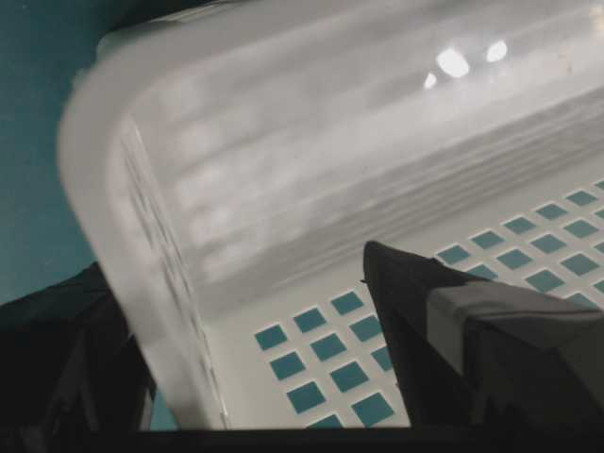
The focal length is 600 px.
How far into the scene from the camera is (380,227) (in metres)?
0.236

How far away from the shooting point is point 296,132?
0.677ft

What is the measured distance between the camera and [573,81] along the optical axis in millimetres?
244

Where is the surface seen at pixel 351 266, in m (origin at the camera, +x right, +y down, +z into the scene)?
(0.024, 0.017, 0.236)

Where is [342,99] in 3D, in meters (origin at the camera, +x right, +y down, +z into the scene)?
(0.018, -0.043, 0.208)

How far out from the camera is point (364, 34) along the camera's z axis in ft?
0.656

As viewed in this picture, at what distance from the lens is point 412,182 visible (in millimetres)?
234

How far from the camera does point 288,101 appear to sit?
0.657 ft

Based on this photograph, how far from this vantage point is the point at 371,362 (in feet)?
0.653

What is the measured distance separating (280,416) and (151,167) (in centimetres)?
8.9

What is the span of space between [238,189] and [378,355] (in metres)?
0.074

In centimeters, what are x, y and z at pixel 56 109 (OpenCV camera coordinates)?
(-7.0, -3.4, 17.7)

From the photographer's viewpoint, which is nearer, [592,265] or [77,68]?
[77,68]

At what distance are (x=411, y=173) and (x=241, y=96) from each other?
7.7cm

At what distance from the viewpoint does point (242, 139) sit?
0.200 m

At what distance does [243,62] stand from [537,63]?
4.71 inches

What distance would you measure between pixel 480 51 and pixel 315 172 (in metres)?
0.076

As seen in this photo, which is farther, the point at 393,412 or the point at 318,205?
the point at 318,205

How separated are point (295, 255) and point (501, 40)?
11.1 centimetres

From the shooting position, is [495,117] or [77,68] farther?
[495,117]

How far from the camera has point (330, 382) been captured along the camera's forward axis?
19.6cm
